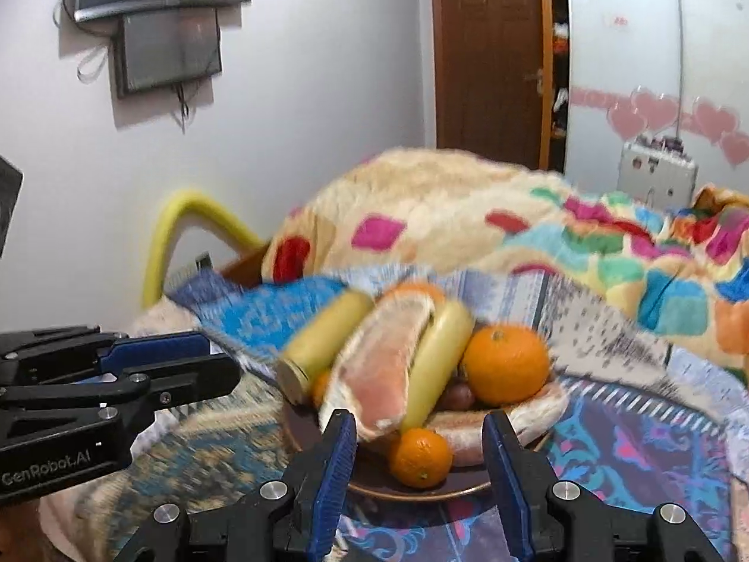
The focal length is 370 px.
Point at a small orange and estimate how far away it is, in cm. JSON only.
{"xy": [421, 457], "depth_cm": 18.2}
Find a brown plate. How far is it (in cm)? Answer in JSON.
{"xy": [372, 479], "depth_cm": 19.7}
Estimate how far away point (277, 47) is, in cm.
115.7
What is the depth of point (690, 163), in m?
1.129
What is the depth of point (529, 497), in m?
0.076
